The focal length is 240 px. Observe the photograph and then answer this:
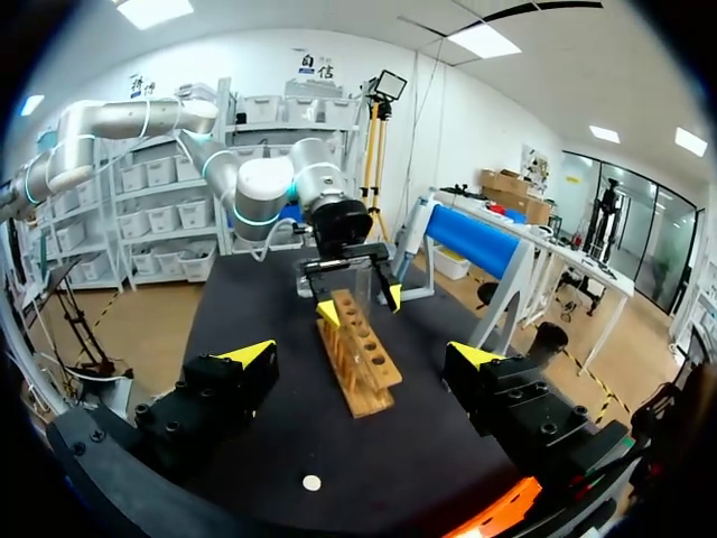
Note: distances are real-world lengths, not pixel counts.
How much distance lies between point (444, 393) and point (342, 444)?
0.638ft

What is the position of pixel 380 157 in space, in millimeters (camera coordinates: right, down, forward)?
(159, -983, 2079)

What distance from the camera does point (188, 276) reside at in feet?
5.386

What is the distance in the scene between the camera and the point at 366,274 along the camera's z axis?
0.331 meters

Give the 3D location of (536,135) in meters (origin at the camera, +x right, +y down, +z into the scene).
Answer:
(3.350, -2.458, 3.175)

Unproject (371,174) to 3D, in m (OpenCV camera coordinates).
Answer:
(0.085, -0.949, 2.447)

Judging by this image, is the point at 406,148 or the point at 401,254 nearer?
the point at 401,254

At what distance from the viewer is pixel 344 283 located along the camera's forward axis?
675 mm

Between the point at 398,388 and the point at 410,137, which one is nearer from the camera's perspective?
the point at 398,388

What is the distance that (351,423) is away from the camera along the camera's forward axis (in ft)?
0.976

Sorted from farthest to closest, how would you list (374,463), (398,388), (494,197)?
1. (494,197)
2. (398,388)
3. (374,463)

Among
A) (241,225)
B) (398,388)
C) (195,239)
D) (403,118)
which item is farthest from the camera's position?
(403,118)

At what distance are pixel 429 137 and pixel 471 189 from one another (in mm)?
1072

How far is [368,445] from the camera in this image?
263mm

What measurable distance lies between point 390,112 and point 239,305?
1.986 m

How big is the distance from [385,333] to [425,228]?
24.0 centimetres

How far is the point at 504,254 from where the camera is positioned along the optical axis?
31.0 centimetres

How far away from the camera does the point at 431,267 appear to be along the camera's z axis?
60.6 cm

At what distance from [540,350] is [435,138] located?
2621mm

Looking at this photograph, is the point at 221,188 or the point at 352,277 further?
the point at 352,277

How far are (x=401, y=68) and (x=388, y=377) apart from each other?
9.945ft

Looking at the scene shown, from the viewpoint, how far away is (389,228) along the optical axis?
115.04 inches

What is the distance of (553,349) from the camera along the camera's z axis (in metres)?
1.082
